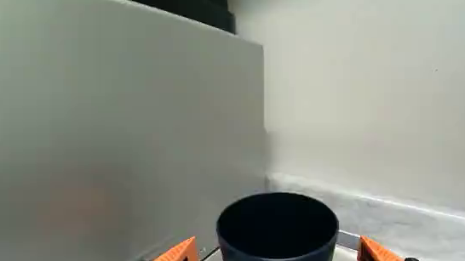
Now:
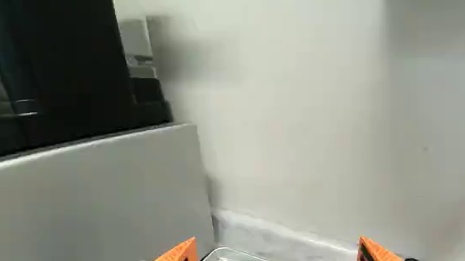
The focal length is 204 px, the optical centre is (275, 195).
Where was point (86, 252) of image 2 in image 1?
[135, 157]
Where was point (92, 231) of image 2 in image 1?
[145, 130]
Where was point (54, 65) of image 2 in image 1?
out of view
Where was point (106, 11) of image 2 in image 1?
out of view
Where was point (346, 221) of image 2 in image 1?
[439, 175]
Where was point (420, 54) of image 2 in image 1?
out of view
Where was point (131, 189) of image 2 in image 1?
[193, 93]
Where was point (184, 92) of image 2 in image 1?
[243, 23]
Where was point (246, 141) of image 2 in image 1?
[314, 77]
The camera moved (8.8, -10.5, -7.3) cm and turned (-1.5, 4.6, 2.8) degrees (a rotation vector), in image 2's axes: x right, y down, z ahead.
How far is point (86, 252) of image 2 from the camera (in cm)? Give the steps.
Same point in image 1: (135, 157)
Lens distortion: small
Corrected for the turn = (135, 157) rotated by (1.5, -4.6, -2.8) degrees = (107, 157)
Shift in y = 157 - 252 = -95 px
Pixels from centre = 157 - 195 = -38 px
Depth = (focal length * move down - pixels from centre * move ahead) / shift = (204 * (-10.5) - (-38) * (-7.3)) / (-95) = (-2142 - 277.4) / (-95) = -2419.4 / (-95) = 25.5 cm
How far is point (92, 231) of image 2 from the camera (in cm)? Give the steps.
Same point in image 1: (145, 130)
Lens distortion: small
Corrected for the turn = (145, 130) rotated by (1.5, -4.6, -2.8) degrees = (116, 127)
Shift in y = 127 - 231 = -104 px
Pixels from centre = 127 - 195 = -68 px
Depth = (focal length * move down - pixels from centre * move ahead) / shift = (204 * (-10.5) - (-68) * (-7.3)) / (-104) = (-2142 - 496.4) / (-104) = -2638.4 / (-104) = 25.4 cm
